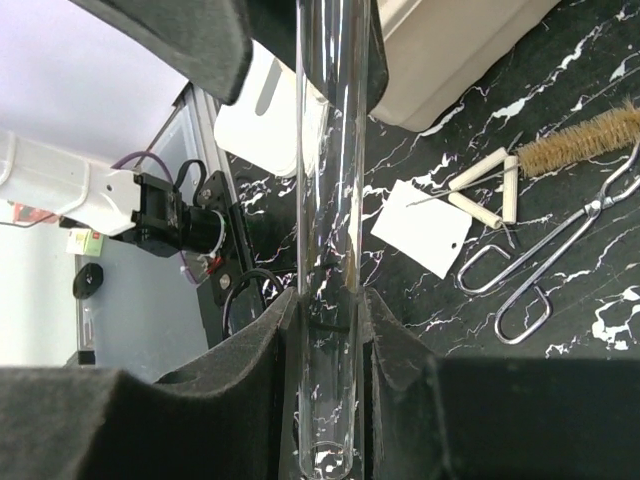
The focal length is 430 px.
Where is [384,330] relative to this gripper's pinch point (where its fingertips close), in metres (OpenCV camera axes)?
(0.011, 0.001, -0.052)

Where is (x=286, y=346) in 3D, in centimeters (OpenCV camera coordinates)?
(-0.8, 2.5, 10.3)

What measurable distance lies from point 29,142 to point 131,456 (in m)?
0.486

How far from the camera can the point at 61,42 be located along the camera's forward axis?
0.663 metres

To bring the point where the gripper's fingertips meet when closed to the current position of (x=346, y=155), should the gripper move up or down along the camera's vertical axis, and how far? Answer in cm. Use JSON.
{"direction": "up", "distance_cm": 4.1}

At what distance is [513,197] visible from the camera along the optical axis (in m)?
0.333

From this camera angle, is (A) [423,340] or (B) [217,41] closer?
(B) [217,41]

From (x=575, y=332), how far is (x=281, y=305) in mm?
259

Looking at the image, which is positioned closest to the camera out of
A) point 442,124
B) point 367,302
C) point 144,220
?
point 367,302

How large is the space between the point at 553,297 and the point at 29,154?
0.477m

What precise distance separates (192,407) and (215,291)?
583 millimetres

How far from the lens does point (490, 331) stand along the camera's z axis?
1.097 feet

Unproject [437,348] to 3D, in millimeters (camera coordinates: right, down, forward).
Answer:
(101, 93, 365)

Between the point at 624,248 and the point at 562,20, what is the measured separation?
0.633 ft

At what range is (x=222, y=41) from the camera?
9.2 cm

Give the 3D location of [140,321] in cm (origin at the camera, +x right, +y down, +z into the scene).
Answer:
(-30.7, 14.0, 76.5)

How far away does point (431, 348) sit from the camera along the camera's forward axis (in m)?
0.368

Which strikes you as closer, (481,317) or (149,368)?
(481,317)

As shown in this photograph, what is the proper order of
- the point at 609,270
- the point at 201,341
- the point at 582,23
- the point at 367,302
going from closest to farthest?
the point at 367,302, the point at 609,270, the point at 582,23, the point at 201,341

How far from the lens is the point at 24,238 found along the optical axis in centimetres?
226.3

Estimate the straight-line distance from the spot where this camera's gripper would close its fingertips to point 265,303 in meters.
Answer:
0.399

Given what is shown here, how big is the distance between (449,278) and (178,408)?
13.62 inches

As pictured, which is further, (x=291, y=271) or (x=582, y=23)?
(x=291, y=271)

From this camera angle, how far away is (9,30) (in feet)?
2.074

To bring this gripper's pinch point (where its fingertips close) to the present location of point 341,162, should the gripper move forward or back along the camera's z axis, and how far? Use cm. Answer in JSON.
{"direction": "back", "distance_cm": 3.8}

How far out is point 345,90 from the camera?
107 mm

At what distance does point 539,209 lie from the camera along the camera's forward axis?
324 mm
